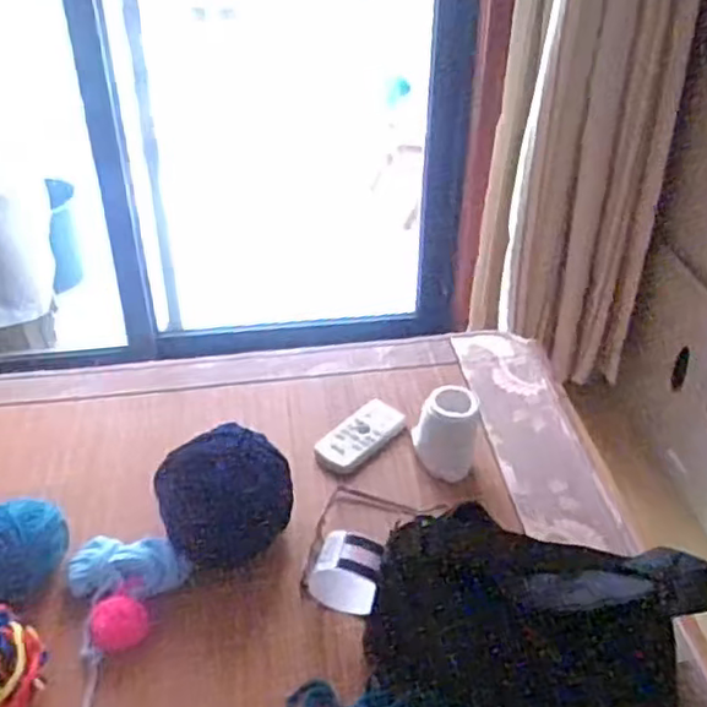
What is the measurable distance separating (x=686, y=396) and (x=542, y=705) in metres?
0.912

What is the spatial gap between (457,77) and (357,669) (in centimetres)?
112.3

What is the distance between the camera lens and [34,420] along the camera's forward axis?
99.8cm

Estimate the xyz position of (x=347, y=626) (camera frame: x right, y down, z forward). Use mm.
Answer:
(-6, 268, 765)

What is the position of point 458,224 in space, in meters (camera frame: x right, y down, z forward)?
(0.221, -0.270, 1.584)

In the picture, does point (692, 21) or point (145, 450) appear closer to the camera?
point (145, 450)

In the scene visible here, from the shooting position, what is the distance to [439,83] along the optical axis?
4.937 ft

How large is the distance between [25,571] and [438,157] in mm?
1125

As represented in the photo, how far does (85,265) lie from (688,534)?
181.2 cm

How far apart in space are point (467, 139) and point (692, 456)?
742 mm

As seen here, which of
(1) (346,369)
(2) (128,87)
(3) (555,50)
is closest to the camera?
(1) (346,369)

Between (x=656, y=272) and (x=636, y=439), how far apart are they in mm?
342

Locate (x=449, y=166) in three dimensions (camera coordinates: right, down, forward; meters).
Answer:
(0.197, -0.387, 1.555)

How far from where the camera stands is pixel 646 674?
0.634 m

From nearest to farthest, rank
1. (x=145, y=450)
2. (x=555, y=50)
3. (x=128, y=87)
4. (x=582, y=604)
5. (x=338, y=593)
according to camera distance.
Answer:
(x=582, y=604)
(x=338, y=593)
(x=145, y=450)
(x=555, y=50)
(x=128, y=87)

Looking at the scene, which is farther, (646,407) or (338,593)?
(646,407)

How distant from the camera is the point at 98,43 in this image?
1436mm

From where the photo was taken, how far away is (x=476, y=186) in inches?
60.01

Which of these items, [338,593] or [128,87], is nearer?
[338,593]

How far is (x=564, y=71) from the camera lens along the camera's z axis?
1272 mm

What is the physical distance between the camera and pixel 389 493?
2.915 feet

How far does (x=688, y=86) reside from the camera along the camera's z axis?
1261 millimetres

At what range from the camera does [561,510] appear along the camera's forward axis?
0.874 m
